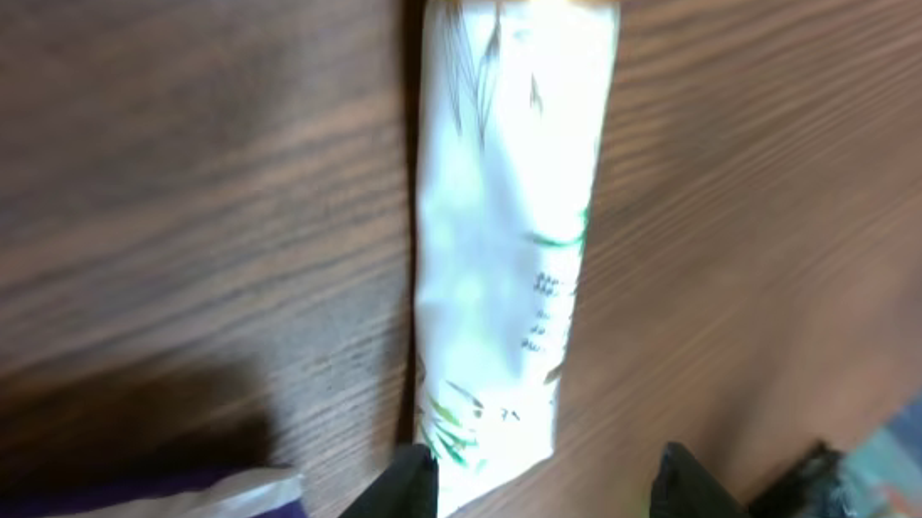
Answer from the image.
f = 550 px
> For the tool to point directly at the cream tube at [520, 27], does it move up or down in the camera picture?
up
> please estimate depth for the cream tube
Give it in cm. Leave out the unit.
12.5
